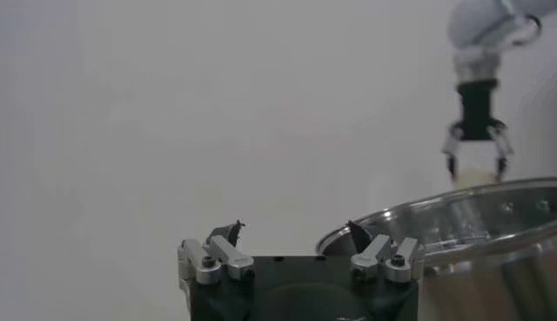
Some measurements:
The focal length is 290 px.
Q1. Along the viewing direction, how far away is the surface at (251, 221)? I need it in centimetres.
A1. I'd say 64.6 centimetres.

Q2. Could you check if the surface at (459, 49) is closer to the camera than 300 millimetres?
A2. no

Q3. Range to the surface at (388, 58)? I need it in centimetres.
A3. 73.4 centimetres.

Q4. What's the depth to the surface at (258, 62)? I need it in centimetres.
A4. 68.9 centimetres, roughly.

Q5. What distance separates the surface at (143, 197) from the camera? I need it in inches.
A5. I'd say 24.7 inches.

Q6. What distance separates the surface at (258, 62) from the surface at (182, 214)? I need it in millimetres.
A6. Close to 394 millimetres.

